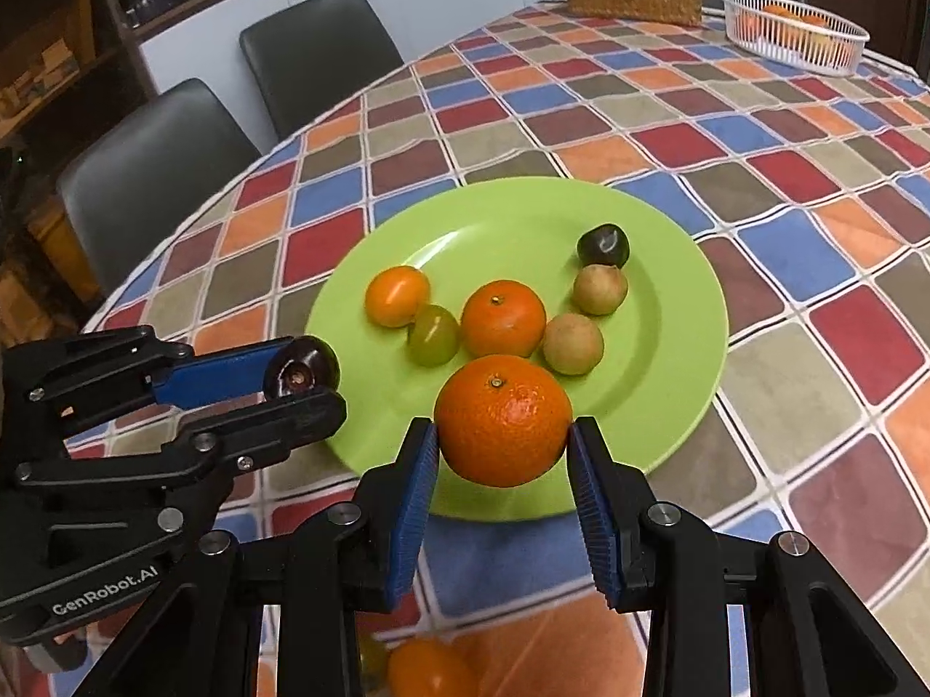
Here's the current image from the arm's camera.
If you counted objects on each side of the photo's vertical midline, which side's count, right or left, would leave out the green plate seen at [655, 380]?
Left.

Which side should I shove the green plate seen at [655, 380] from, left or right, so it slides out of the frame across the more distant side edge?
Right.

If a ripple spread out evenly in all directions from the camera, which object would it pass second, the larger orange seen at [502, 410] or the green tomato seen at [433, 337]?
The green tomato.

